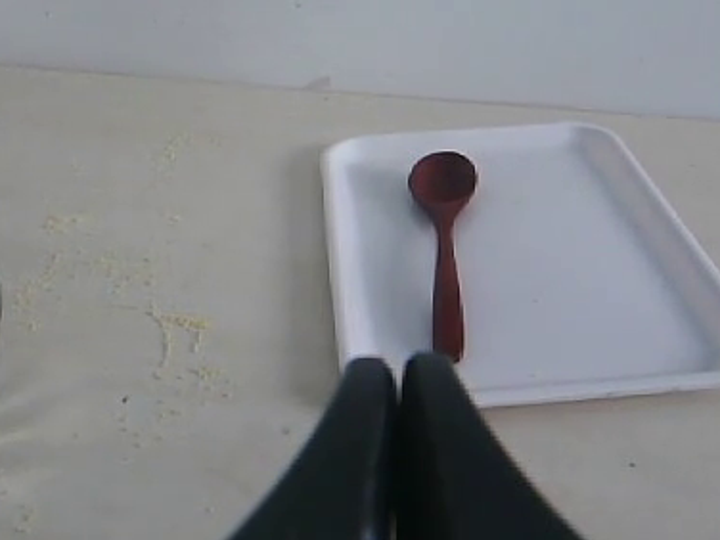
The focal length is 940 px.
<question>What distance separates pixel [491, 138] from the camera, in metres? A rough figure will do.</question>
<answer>0.63 meters</answer>
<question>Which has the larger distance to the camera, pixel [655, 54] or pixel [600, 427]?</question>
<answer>pixel [655, 54]</answer>
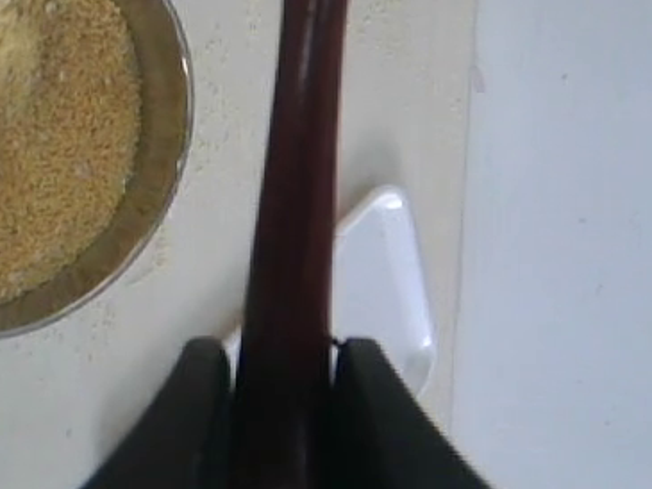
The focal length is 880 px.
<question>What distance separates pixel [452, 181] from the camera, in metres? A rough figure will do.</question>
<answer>0.64 meters</answer>
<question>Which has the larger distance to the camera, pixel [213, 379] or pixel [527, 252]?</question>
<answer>pixel [527, 252]</answer>
